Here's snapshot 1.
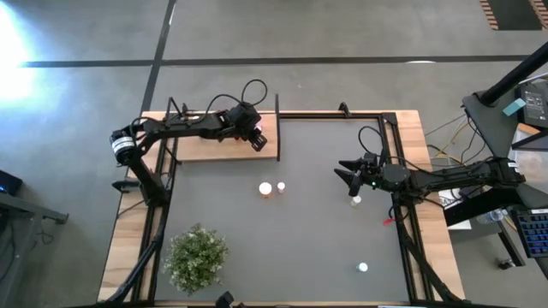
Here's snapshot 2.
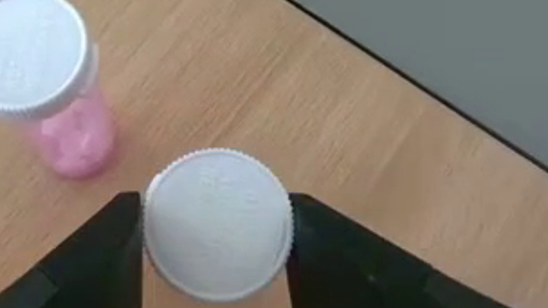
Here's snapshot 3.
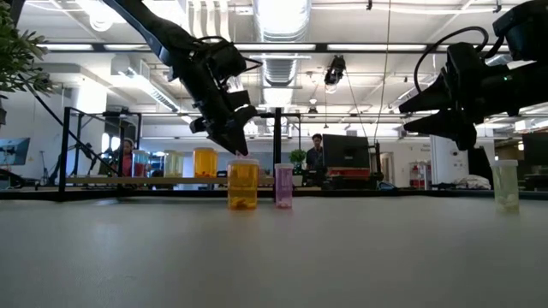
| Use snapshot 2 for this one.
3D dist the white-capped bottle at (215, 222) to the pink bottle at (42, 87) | 0.041 m |
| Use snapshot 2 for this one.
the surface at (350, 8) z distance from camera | 0.252 m |
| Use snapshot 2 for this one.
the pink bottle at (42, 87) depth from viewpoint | 0.103 m |
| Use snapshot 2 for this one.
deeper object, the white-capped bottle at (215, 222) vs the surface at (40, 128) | the surface at (40, 128) |
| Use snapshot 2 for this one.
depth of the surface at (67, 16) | 0.106 m |
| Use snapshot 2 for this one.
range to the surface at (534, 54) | 0.254 m |
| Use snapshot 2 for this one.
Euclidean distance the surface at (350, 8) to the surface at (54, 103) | 0.172 m |
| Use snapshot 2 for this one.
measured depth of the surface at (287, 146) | 0.177 m |
